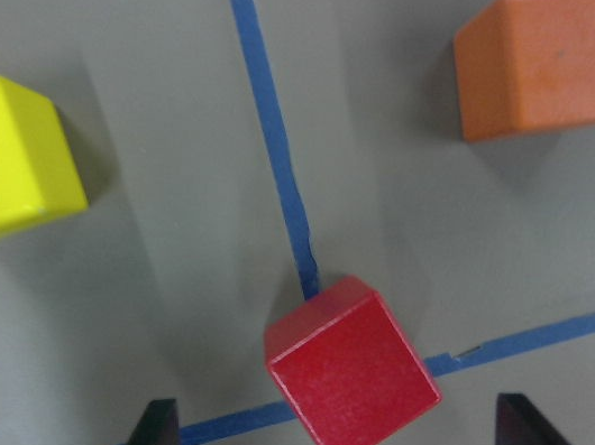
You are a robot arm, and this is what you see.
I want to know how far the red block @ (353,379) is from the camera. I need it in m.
Approximately 0.210 m
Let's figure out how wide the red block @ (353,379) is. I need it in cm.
Approximately 5.3 cm
